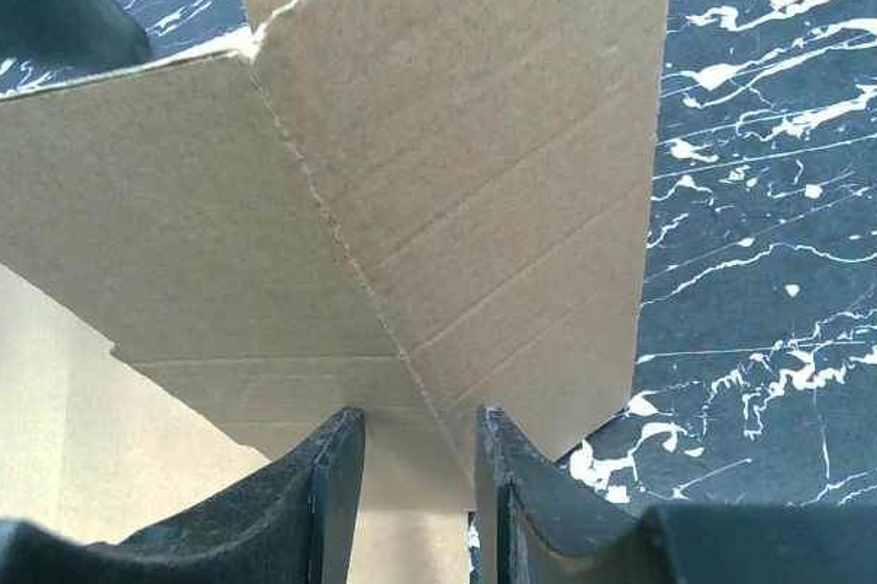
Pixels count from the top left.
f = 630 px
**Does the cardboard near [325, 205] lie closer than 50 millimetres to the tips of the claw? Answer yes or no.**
No.

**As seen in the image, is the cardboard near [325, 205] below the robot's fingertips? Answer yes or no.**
No.

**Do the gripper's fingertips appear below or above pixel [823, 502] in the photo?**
Above.

